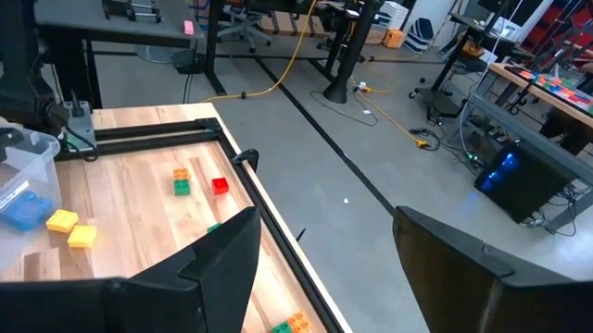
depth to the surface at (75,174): 62.5 centimeters
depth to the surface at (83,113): 72.7 centimeters
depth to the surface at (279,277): 58.0 centimeters
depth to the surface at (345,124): 278.7 centimeters
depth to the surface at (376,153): 257.3 centimeters
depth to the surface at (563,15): 455.6 centimeters
